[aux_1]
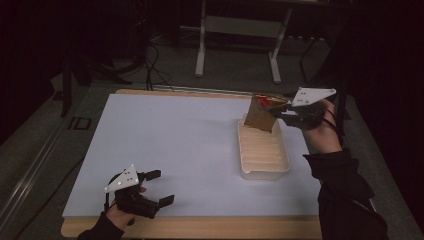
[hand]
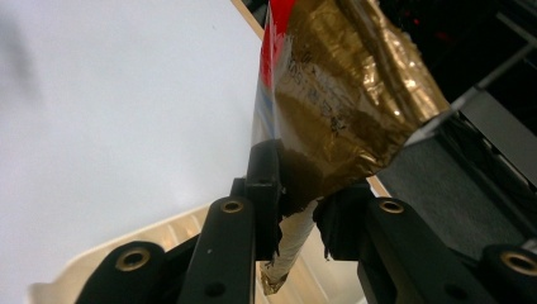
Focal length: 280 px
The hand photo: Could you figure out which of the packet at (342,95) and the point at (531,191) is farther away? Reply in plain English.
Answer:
Checking the packet at (342,95) against the point at (531,191), the farther from the camera turns out to be the point at (531,191).
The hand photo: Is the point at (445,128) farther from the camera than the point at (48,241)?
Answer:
Yes
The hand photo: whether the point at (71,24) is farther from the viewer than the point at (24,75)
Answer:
Yes
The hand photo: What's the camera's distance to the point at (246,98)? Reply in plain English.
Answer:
In camera coordinates, the point at (246,98) has a depth of 17.6 in.
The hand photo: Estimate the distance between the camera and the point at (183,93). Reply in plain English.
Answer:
The camera depth at the point at (183,93) is 16.2 in.
